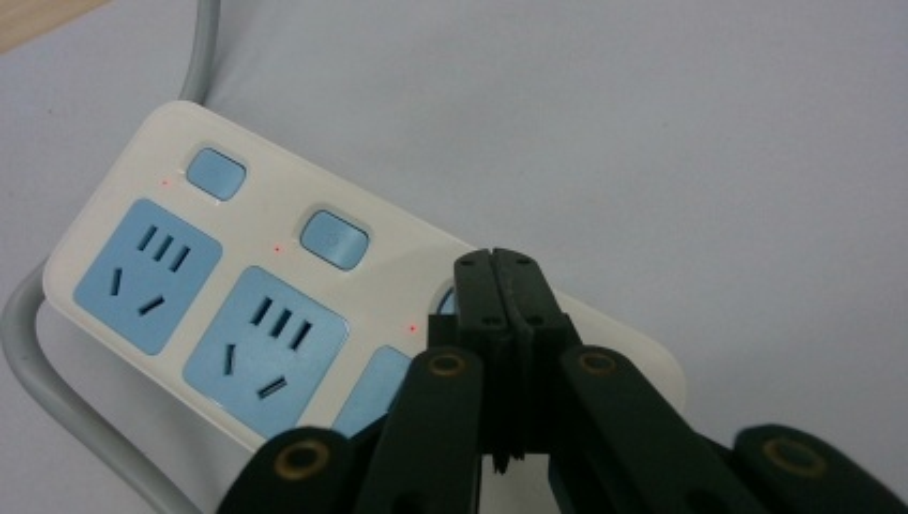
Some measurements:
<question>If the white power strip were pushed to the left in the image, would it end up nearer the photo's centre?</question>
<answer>no</answer>
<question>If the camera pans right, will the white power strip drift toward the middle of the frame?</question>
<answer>no</answer>
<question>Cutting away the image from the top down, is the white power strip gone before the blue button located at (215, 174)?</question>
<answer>no</answer>
